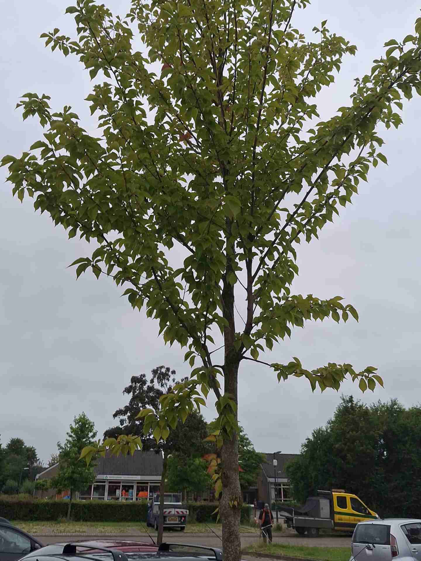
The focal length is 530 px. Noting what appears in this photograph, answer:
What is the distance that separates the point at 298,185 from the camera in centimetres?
389

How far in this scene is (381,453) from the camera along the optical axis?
33.2 metres

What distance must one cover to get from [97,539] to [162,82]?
4306mm

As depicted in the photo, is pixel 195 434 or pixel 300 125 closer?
pixel 300 125

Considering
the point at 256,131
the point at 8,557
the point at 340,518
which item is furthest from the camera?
the point at 340,518

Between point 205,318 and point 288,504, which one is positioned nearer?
point 205,318

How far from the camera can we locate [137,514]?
39.5m

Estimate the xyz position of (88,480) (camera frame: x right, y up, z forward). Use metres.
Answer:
(-8.21, -13.44, 35.75)

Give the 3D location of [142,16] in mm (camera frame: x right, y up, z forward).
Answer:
(-634, 2464, 4957)

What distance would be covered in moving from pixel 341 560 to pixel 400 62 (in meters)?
16.5

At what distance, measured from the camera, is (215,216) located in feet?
11.2

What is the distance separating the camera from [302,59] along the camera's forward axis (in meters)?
4.82

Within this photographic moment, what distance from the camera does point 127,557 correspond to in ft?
13.7

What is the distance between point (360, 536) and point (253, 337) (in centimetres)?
1130

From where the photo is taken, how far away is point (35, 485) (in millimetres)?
60719

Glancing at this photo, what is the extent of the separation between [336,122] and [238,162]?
0.76 m

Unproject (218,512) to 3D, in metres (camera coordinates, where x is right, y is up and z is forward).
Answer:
(0.05, -1.56, 3.57)

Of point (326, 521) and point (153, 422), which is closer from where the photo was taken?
point (153, 422)

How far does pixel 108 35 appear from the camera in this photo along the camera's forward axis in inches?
168

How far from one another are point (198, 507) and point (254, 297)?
127 ft

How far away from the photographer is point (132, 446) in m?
3.32

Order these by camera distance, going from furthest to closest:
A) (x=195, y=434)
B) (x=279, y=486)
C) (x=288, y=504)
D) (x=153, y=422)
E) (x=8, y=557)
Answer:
1. (x=279, y=486)
2. (x=288, y=504)
3. (x=195, y=434)
4. (x=8, y=557)
5. (x=153, y=422)

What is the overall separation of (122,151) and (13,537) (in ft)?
30.9
